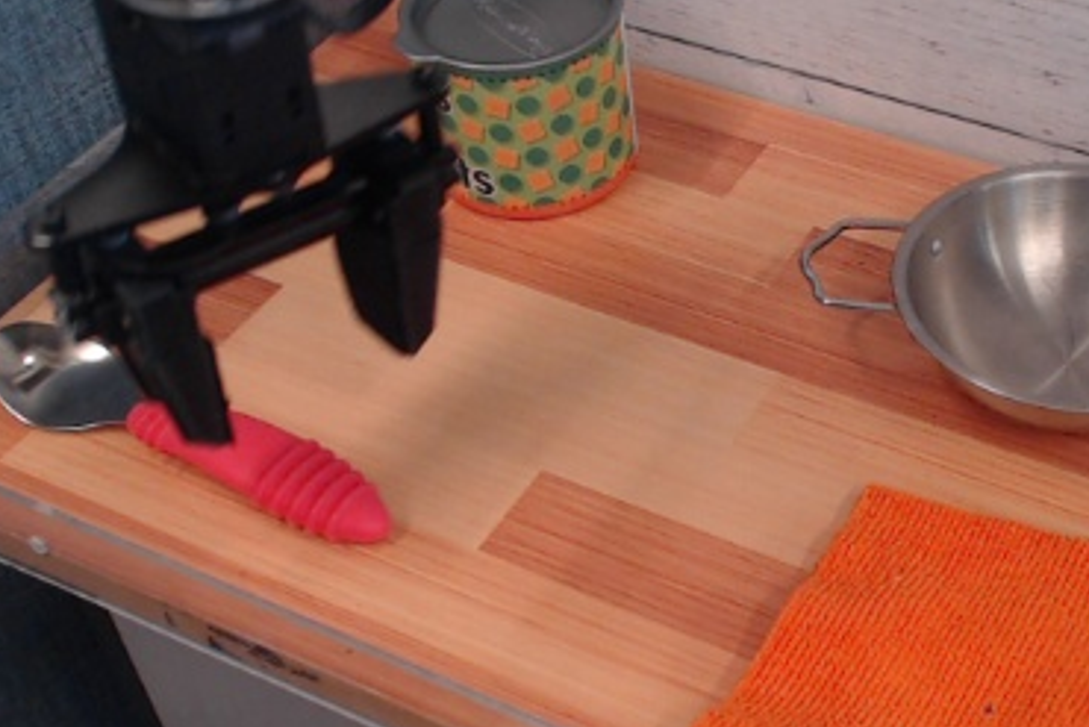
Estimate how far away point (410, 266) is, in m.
0.429
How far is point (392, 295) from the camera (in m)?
0.437
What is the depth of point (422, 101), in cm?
41.5
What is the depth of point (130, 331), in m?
0.389
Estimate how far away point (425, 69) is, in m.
0.424
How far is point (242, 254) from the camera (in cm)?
40.6
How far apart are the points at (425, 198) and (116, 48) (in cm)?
7.4
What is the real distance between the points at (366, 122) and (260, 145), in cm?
2.8
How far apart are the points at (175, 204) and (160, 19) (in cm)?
4.2
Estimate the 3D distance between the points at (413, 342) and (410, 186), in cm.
4.5
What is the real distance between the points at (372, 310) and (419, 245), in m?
0.033
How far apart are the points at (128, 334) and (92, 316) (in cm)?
0.8
